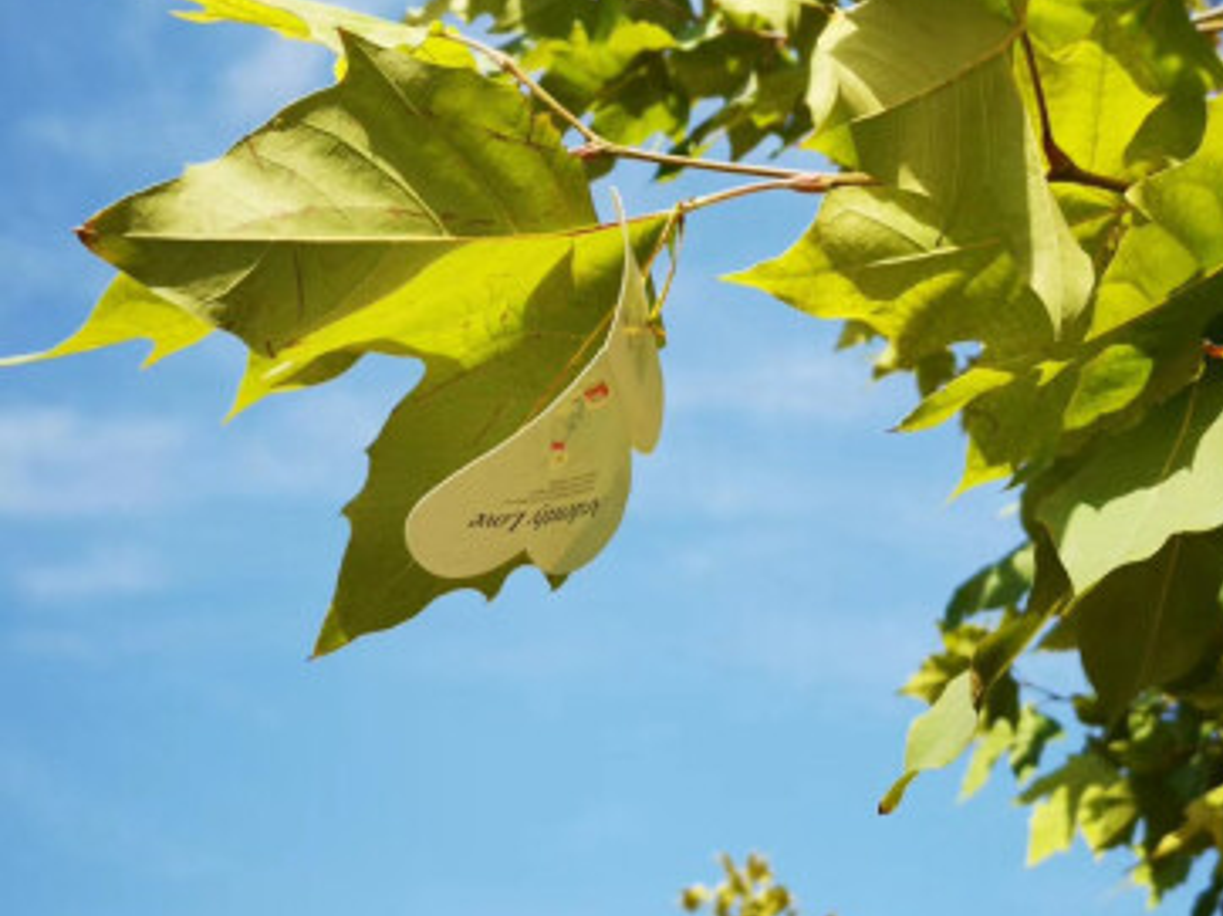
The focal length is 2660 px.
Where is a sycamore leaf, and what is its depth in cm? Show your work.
Pixel: (346, 201)
Edges: (109, 261), (555, 133)
Span in pixels = √((555 - 109)² + (261 - 133)²) = 464 px
Actual span ≈ 11.2 cm
Depth = focal length · actual span / span in pixels = 2660 · 11.2 / 464 = 64.2 cm
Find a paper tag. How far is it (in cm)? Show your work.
Pixel: (555, 464)
Edges: (454, 576), (653, 339)
Span in pixels = √((653 - 454)² + (576 - 339)²) = 309 px
Actual span ≈ 7.7 cm
Depth = focal length · actual span / span in pixels = 2660 · 7.7 / 309 = 66.3 cm
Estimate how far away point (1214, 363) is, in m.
0.701
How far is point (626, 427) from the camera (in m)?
0.674
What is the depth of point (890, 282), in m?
0.681
